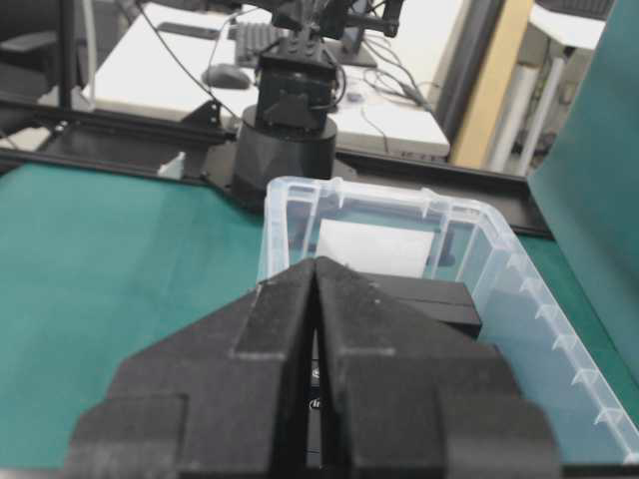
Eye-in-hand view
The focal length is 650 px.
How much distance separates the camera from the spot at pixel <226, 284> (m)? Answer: 0.609 m
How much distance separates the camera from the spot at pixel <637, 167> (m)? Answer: 0.619 m
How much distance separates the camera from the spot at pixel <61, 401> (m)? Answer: 0.459 m
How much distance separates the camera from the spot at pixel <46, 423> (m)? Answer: 0.440 m
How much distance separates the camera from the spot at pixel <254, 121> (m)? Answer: 0.693 m
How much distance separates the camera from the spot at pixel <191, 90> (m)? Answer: 1.012 m
